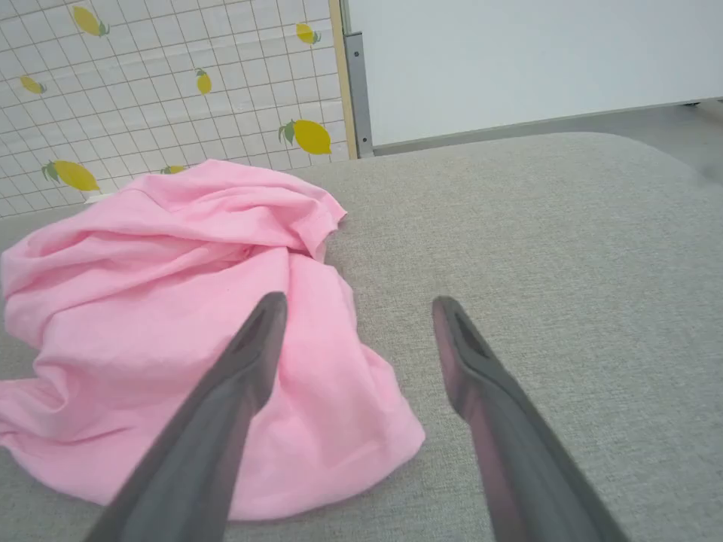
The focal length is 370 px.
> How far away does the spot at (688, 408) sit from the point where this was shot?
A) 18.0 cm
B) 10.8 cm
A)
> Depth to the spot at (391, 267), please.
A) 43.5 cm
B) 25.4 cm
B)
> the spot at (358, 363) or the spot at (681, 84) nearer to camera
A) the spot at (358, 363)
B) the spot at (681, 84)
A)
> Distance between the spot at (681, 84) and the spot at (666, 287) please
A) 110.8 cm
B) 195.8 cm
A)
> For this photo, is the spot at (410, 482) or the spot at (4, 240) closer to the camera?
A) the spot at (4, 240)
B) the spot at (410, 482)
B)
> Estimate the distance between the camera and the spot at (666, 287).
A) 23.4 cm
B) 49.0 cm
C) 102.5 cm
A)
